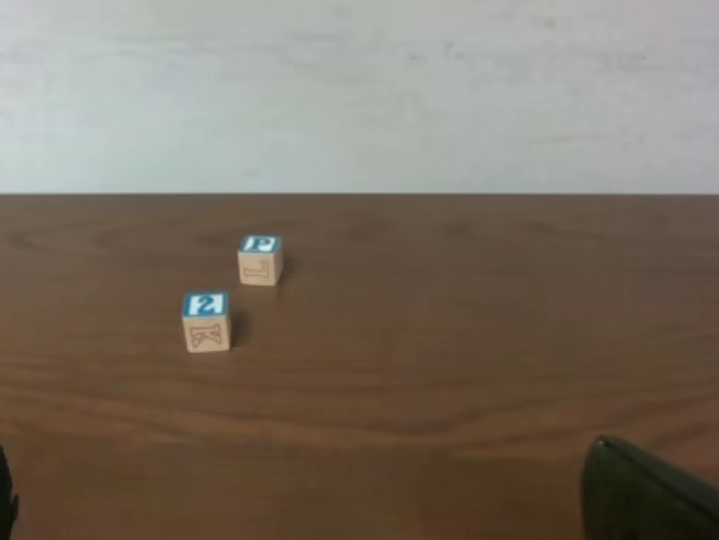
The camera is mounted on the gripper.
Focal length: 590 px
Input: Which of point (46, 320) or point (247, 84) is the shorter distance from the camera?
Output: Point (46, 320)
Input: Does the camera see point (129, 104) from a shorter distance than point (304, 528)?
Output: No
Input: 300 mm — is point (322, 186) closer than that to the camera?
Output: No
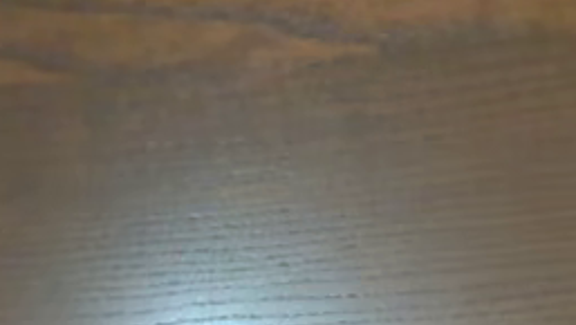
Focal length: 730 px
Input: 200 mm — is point (433, 247) closer than that to the camera?
Output: No
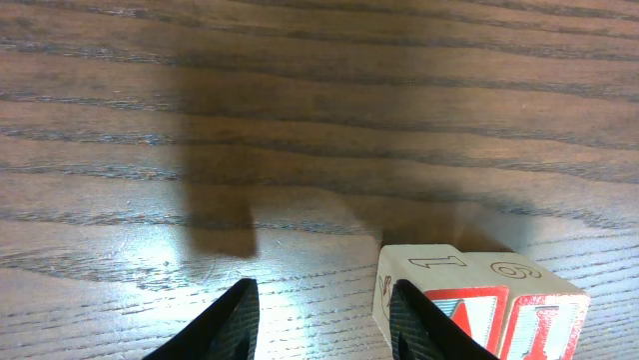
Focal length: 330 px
Input: 200 mm — is point (286, 252) closer than that to the camera?
Output: Yes
